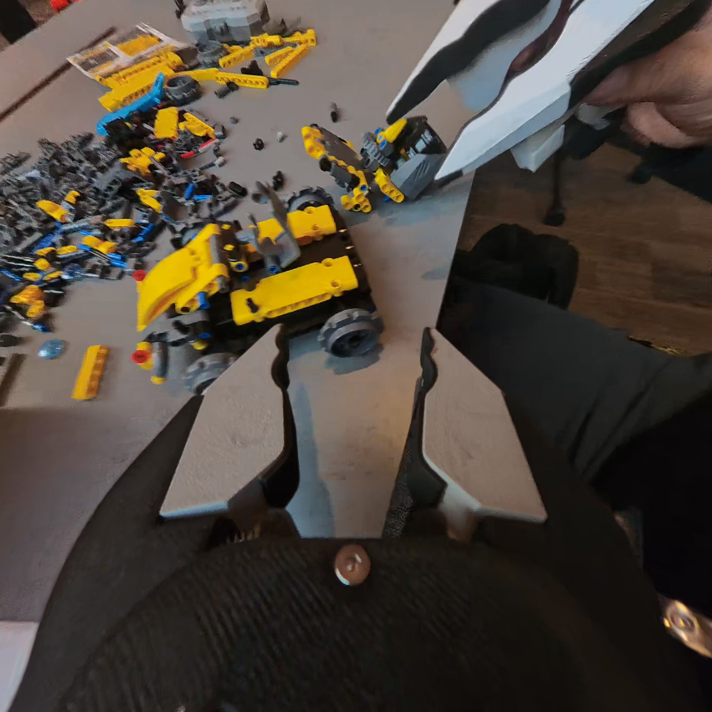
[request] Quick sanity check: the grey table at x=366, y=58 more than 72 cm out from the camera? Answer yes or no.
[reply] no
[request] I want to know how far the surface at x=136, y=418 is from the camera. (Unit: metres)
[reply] 0.191
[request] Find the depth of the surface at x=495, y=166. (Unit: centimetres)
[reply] 121.7
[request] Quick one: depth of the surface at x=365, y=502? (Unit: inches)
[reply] 6.2
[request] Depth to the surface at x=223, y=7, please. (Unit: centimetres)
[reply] 37.0
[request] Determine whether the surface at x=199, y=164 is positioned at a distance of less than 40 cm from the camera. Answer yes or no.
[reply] yes
